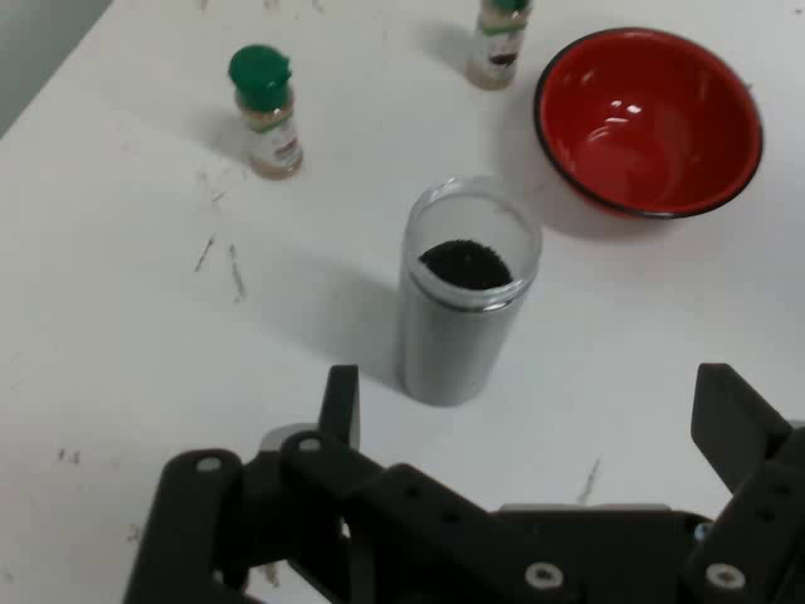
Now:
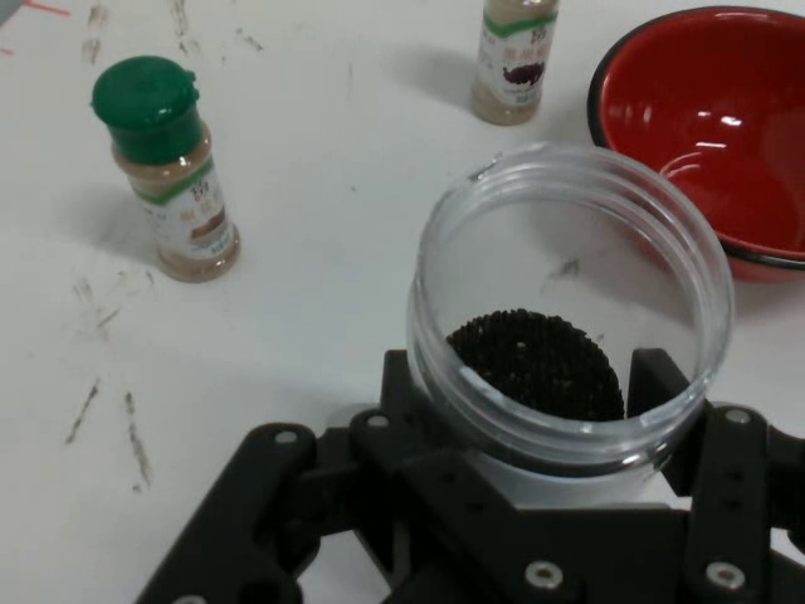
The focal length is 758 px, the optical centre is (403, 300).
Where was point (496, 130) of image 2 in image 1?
[482, 93]
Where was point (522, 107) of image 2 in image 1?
[500, 80]
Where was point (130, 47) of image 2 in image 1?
out of view
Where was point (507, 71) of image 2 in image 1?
[491, 56]
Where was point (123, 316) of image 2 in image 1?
[228, 197]
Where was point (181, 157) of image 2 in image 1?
[277, 109]
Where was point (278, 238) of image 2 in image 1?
[327, 156]
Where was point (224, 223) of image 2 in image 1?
[296, 145]
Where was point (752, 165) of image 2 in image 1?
[646, 139]
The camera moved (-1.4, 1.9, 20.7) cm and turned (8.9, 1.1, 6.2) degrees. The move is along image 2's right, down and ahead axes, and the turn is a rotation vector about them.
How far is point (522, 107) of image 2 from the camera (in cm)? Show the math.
Match in image 1: (500, 80)
Lens distortion: small
Corrected for the turn = (500, 80) rotated by (-8.9, -1.1, -6.2) degrees = (465, 195)
Parallax in y = 195 - 107 = 88 px
Pixels from centre = 195 - 300 = -105 px
Depth = (focal length · move down - pixels from centre · move ahead) / parallax = (758 · 1.9 - (-105) · 20.7) / 88 = (1440.2 - (-2173.5)) / 88 = 3613.7 / 88 = 41.1 cm
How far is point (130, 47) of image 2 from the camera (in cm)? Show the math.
Match in image 1: out of view, so can't triangulate
Estimated depth ≈ 44.3 cm
